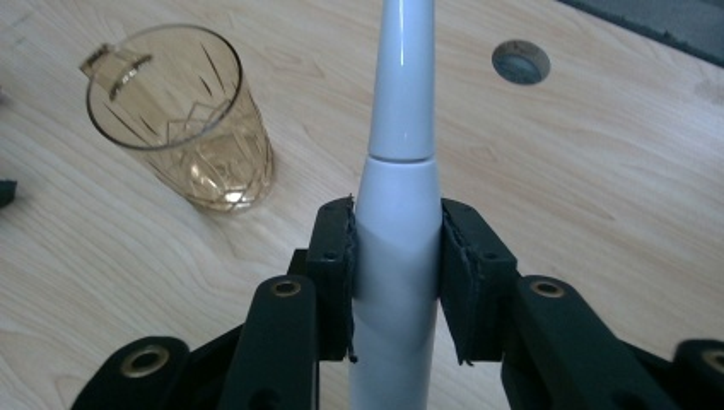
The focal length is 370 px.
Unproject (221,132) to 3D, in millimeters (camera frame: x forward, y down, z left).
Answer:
(184, -36, 70)

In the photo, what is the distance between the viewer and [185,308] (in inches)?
9.51

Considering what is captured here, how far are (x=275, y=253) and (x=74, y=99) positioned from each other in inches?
8.57

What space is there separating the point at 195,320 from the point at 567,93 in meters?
0.333

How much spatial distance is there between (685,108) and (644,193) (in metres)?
0.094

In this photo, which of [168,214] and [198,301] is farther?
[168,214]

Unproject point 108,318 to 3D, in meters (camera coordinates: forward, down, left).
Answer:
(0.239, 0.074, 0.164)

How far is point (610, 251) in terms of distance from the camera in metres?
0.257

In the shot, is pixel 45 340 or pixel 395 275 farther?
pixel 45 340

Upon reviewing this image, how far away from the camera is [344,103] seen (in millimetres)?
302

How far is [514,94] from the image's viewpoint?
306 mm

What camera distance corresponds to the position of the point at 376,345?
96 millimetres

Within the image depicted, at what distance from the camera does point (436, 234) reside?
0.091m

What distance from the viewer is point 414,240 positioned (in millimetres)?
88

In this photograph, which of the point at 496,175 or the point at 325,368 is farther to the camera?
the point at 496,175

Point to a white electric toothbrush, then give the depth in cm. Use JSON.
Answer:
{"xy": [398, 154], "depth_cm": 8.4}

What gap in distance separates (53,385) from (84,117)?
0.197 meters

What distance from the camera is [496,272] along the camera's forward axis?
0.238 feet
